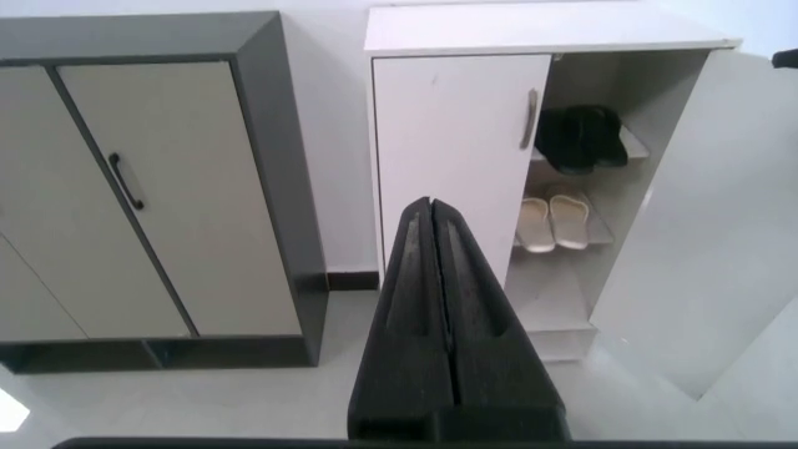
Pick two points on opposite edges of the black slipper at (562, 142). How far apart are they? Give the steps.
Physical size ≈ 8.9 cm
Edges: (540, 152), (579, 136)
Size in pixels = sqrt((579 - 540)^2 + (152 - 136)^2) = 42 px
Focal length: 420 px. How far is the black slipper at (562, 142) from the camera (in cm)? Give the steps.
Depth = focal length * physical size / size in pixels = 420 * 8.9 / 42 = 89.0 cm
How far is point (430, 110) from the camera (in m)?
0.684
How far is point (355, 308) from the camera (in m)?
1.317
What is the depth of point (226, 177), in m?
0.756
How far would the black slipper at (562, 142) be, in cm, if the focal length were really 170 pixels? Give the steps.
Depth = focal length * physical size / size in pixels = 170 * 8.9 / 42 = 36.0 cm
